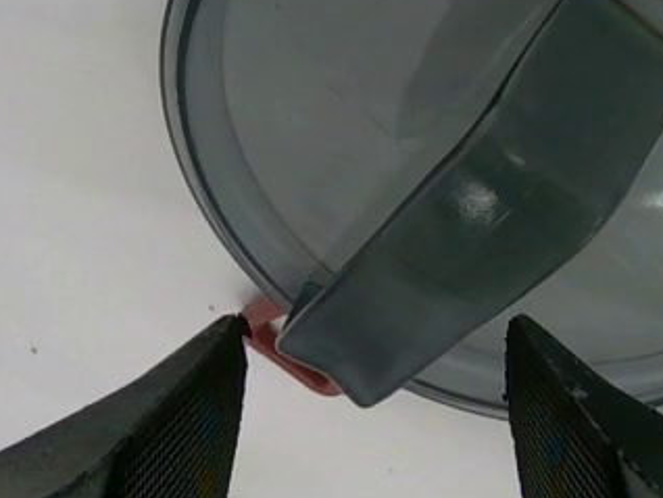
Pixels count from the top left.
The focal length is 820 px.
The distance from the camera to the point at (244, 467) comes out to 32.3 centimeters.
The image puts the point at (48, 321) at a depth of 31.4 centimeters.
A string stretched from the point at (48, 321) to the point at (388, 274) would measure 21.4 centimeters.
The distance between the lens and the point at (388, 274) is 13.5 centimeters.
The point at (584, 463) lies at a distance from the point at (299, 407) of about 19.1 centimeters.
